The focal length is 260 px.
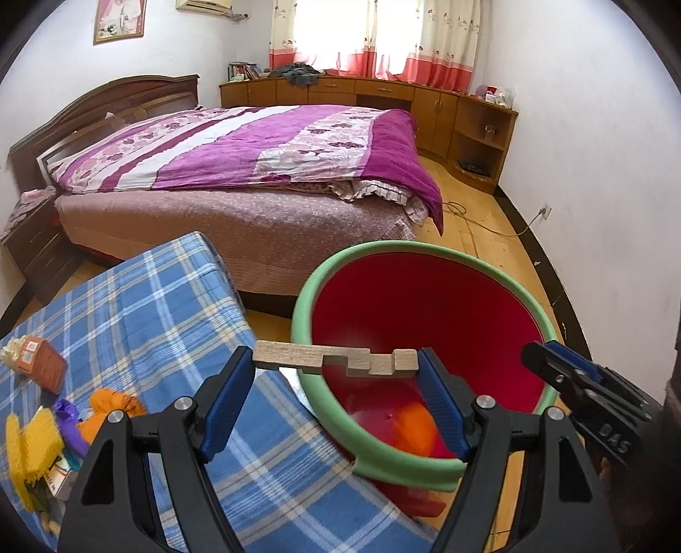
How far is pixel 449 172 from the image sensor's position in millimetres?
2183

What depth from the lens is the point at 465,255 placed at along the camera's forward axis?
279mm

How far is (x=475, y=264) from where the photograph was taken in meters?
0.274

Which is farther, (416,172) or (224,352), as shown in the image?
(416,172)

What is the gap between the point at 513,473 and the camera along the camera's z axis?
15.36 inches

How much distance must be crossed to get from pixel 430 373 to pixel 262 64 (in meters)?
3.758

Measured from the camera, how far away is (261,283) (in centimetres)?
73.7

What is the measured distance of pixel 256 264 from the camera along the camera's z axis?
0.696 meters

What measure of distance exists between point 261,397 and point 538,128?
203.5 centimetres

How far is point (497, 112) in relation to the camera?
159.0 cm

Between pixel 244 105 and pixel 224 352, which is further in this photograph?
pixel 244 105

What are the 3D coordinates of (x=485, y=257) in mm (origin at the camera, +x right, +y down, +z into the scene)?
(802, -127, 1253)

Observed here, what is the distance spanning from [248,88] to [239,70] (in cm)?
42.9

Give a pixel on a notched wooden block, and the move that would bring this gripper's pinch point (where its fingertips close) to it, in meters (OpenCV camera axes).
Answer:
[336,362], offset (0.000, 0.002, -0.017)

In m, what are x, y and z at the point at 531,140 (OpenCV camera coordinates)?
(1.355, -0.987, 1.246)

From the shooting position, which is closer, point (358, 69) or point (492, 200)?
point (492, 200)

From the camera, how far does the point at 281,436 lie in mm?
161

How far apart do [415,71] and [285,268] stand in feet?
9.678

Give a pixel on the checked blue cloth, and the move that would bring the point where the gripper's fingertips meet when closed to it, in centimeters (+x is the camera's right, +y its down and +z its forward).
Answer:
[170, 306], offset (-17.9, -0.7, 11.0)
